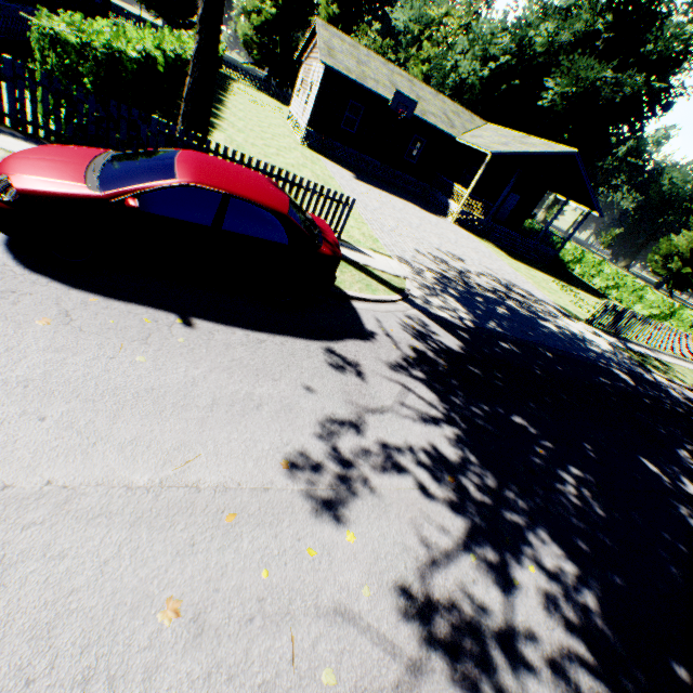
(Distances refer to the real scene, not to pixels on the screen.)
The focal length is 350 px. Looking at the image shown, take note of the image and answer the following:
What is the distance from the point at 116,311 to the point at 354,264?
19.3ft

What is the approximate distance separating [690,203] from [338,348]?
9693 centimetres

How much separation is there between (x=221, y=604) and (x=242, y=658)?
1.20 feet

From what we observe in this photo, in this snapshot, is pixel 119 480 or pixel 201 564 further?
pixel 119 480

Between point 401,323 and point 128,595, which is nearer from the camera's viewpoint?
point 128,595

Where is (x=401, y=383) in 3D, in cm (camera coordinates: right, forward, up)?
(92, 585, -63)

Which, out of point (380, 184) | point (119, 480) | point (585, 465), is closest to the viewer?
point (119, 480)

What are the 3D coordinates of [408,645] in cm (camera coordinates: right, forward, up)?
(52, 288, -249)

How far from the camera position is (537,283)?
1898cm

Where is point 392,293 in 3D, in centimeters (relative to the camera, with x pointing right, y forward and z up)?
(114, 861, 130)

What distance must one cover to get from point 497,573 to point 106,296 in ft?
19.1

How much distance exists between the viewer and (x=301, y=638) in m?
2.63

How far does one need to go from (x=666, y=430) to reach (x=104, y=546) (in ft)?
40.8

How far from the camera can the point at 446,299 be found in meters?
10.2

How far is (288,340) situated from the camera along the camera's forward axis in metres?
5.51

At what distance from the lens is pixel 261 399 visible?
14.2 ft

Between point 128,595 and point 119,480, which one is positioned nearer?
point 128,595

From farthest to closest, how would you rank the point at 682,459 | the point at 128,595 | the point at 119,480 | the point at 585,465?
the point at 682,459, the point at 585,465, the point at 119,480, the point at 128,595

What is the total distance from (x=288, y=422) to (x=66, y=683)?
8.49ft

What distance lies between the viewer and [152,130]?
306 inches

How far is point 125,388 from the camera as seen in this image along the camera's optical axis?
3.66m

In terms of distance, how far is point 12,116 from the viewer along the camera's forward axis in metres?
7.12

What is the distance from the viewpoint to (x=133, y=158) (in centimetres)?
515
